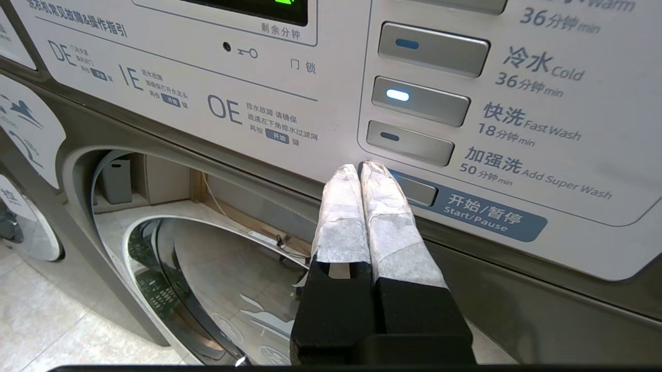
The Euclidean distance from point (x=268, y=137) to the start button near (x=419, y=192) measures 6.8 centimetres.
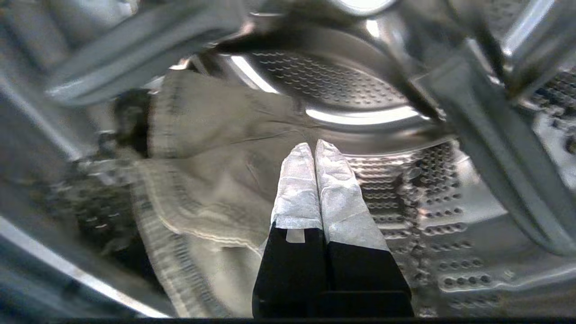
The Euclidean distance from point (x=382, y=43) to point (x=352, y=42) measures 4.1 centimetres.
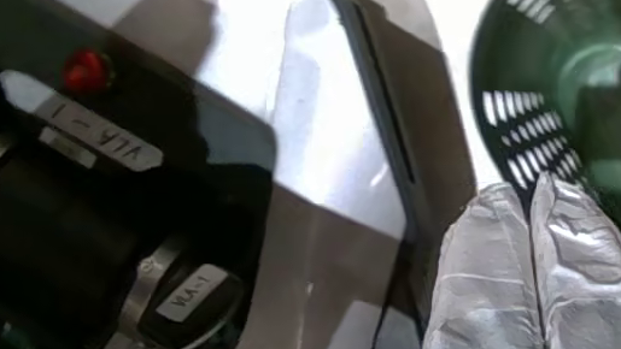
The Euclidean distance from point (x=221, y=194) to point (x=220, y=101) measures 6.0 centimetres.
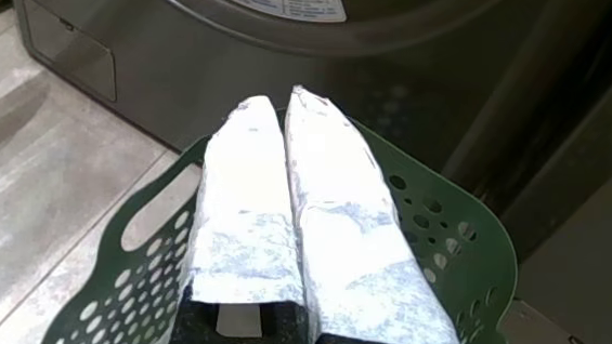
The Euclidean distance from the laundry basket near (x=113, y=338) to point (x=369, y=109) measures 34.2 centimetres.
